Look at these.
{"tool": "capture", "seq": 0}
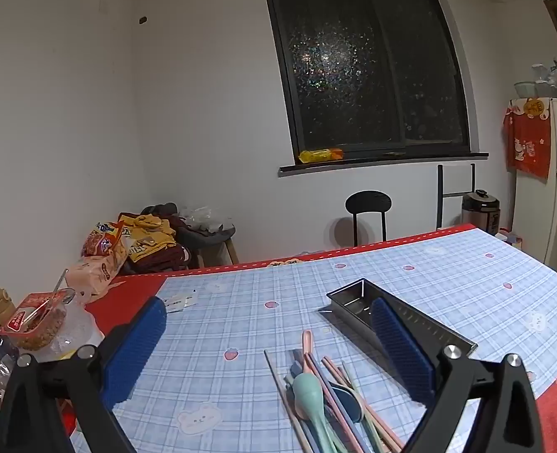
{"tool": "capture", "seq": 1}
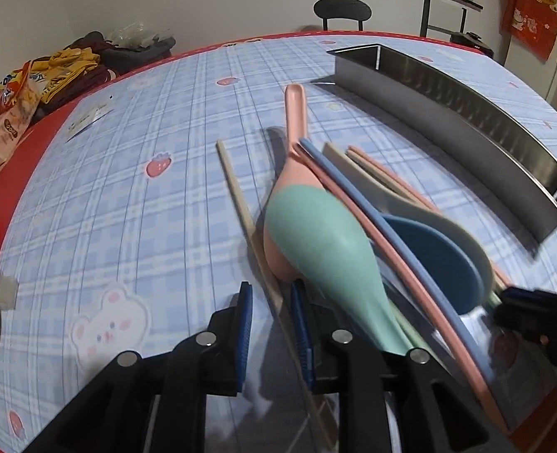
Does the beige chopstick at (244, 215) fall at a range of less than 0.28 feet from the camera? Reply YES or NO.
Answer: NO
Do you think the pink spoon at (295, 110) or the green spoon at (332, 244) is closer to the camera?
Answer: It's the green spoon.
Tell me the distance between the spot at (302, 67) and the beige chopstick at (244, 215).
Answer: I get 0.8 feet.
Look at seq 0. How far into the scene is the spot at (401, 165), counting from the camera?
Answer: Approximately 4.6 feet.
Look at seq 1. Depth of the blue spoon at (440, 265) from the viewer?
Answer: 0.4 feet or so.
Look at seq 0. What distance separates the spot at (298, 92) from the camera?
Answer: About 4.5 feet.
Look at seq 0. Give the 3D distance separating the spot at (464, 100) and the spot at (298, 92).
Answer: Looks like 4.3 feet.
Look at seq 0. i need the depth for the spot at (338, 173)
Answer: It's roughly 4.6 feet from the lens.
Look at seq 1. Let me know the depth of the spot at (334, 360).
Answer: 0.2 feet or so.
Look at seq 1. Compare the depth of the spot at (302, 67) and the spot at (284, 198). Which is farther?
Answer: The spot at (302, 67) is the more distant one.
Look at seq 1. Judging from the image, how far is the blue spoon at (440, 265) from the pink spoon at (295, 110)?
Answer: Looks like 0.5 feet.
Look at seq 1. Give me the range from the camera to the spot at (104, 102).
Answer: 1.0 feet from the camera.
